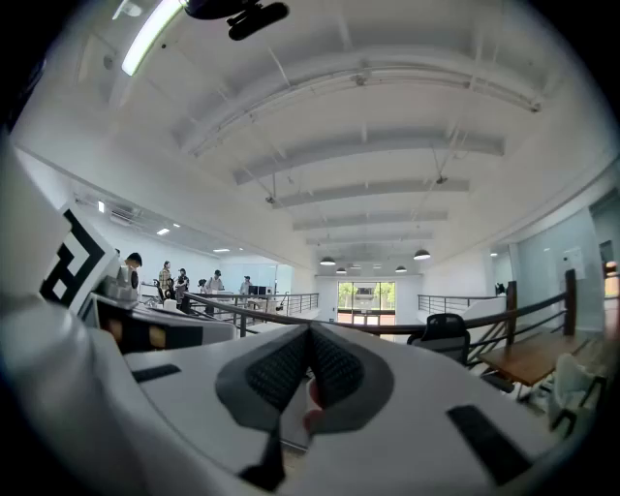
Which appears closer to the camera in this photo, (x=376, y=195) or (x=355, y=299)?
(x=376, y=195)

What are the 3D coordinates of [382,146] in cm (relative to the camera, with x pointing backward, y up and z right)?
(-205.1, 177.2, 118.5)

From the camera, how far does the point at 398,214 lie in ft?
14.387

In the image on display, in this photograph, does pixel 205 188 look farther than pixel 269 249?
No

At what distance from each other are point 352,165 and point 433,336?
310.7 centimetres

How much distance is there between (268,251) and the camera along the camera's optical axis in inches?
170.07

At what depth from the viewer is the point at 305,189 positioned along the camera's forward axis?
12.065 ft

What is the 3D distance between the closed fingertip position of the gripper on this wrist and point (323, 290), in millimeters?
6903

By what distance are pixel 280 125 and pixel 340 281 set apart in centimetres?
626.8

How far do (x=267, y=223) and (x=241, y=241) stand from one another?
1.120 m

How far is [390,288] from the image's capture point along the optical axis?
244.05 inches

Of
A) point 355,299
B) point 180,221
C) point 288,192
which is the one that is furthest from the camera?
point 355,299

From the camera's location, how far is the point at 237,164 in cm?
256.8

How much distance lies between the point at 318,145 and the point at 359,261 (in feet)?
17.684

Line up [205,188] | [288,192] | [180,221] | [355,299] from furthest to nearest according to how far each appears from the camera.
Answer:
[355,299], [288,192], [205,188], [180,221]

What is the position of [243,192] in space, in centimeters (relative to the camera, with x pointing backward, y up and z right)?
(-335.8, 147.4, -174.6)

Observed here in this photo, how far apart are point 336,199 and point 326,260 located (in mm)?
1963

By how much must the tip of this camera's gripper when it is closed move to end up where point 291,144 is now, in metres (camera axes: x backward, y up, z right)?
(-2.158, 1.940, -0.378)

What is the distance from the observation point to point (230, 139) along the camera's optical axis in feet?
6.439

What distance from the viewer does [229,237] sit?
10.205 ft

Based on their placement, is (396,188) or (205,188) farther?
(396,188)

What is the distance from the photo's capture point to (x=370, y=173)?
116.34 inches

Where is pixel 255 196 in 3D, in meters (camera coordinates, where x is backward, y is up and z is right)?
(-3.596, 1.440, -1.520)

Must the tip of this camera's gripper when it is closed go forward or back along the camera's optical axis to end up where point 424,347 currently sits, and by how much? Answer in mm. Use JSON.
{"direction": "forward", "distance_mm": 609}

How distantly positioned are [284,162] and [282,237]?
269.8 centimetres

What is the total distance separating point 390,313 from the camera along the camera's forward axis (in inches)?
233.60

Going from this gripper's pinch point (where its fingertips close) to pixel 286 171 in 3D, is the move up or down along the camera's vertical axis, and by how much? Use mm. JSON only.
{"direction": "up", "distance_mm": 1633}
